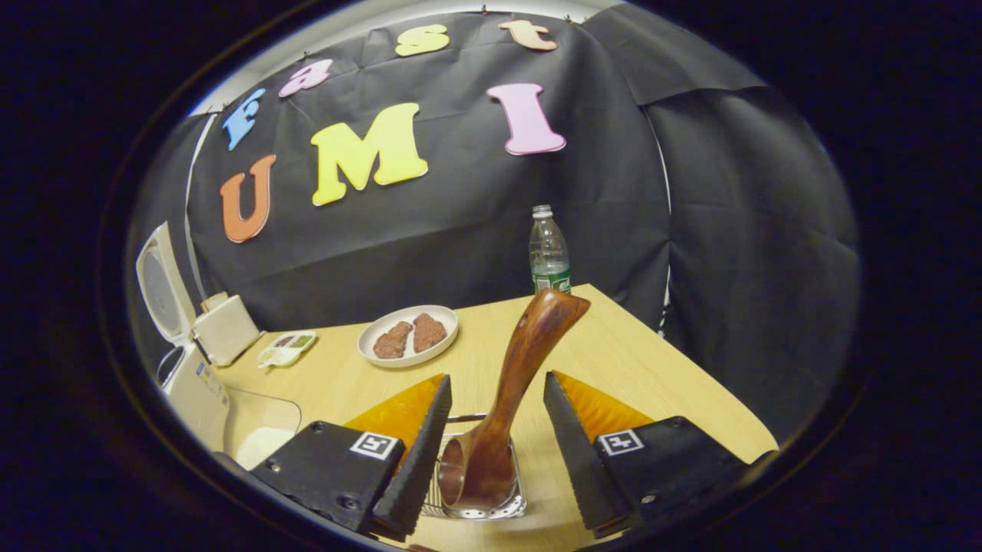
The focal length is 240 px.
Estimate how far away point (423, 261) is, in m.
0.62
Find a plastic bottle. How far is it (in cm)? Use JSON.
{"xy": [548, 252], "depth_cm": 34.7}
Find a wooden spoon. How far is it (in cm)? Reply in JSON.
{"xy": [529, 360], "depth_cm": 10.1}
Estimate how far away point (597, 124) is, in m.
0.53
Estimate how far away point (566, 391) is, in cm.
11.5
